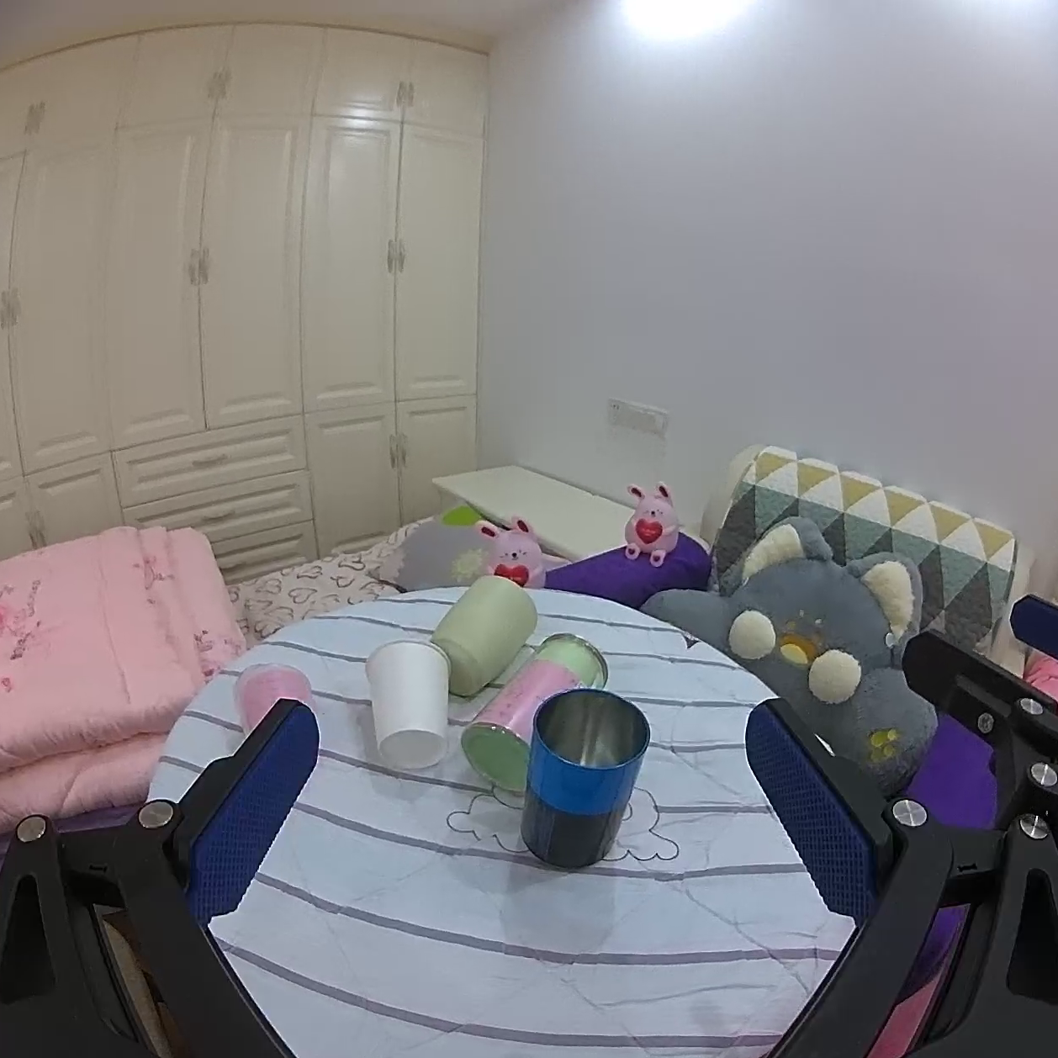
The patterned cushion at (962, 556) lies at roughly 723 millimeters from the camera.
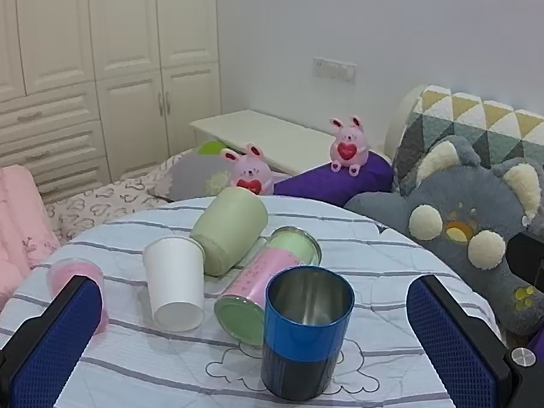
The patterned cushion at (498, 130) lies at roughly 865 millimeters from the camera.
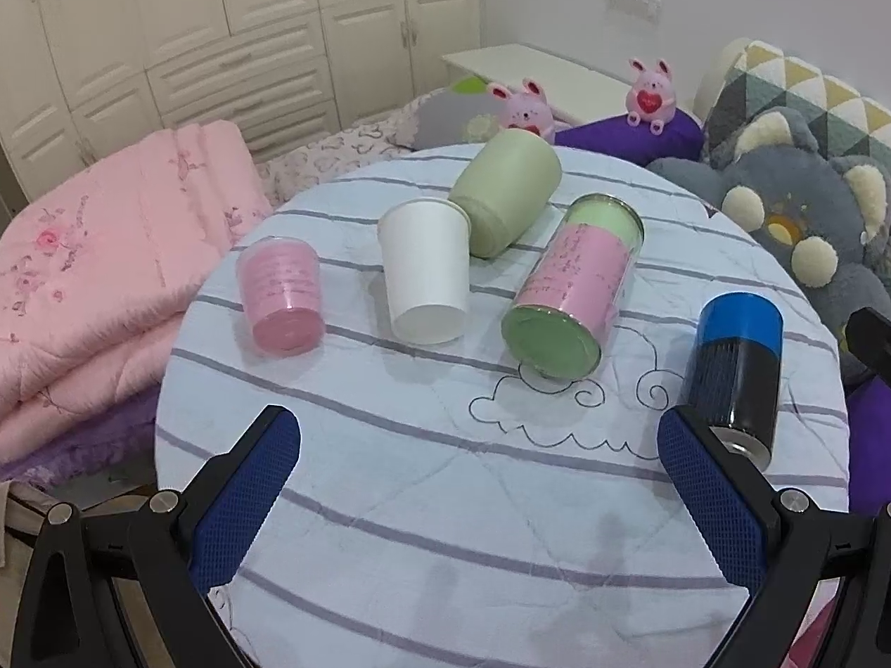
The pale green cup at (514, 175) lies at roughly 348 millimeters from the camera.
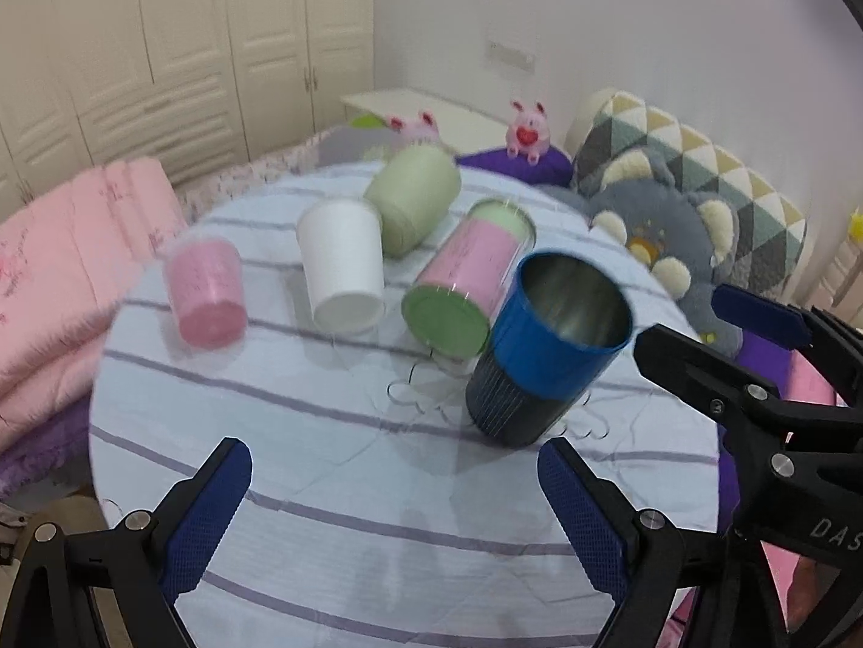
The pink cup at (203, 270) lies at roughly 247 millimeters from the camera.
